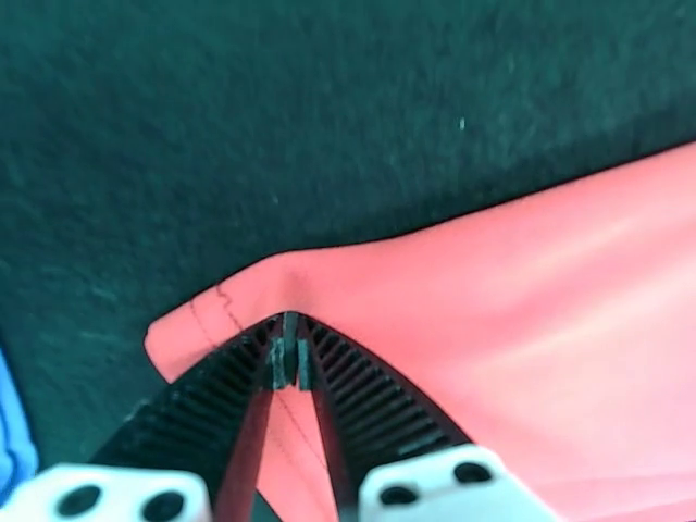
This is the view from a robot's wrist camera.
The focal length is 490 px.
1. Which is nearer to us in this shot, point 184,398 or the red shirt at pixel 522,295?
Point 184,398.
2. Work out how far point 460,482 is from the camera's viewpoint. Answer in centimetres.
7.9 centimetres.
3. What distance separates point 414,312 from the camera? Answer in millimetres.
132 millimetres.
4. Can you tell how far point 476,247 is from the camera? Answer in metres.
0.127 metres.
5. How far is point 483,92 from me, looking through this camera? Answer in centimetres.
11.2 centimetres.
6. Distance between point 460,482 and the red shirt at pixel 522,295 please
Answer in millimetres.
63 millimetres.
